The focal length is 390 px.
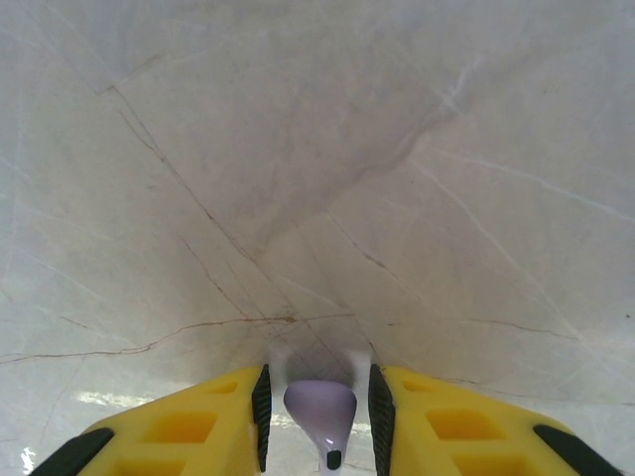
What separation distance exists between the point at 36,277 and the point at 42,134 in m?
0.034

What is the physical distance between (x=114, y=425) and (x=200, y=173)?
0.153ft

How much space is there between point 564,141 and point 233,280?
6.9cm

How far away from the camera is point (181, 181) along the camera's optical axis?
0.254 feet

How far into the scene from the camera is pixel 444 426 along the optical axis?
69 millimetres

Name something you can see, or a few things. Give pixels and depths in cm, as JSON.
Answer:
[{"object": "half-hidden earbud", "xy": [319, 412], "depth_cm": 8.8}]

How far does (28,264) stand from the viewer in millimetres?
88

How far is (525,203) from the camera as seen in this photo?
73 mm

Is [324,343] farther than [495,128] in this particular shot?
Yes

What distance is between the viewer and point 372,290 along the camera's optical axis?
0.272 ft

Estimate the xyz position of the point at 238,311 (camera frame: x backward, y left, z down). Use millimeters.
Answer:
(-88, 17, 16)

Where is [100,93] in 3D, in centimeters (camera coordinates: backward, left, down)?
(-7.2, 4.0, -2.7)

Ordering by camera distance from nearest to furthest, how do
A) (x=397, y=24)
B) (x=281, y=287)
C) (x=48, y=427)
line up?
(x=397, y=24), (x=281, y=287), (x=48, y=427)

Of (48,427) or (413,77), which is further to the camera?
(48,427)

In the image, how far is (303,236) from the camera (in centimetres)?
8.0

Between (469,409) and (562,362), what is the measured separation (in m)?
0.034

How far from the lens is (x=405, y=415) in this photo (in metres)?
0.065

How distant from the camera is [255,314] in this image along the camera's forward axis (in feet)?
0.288
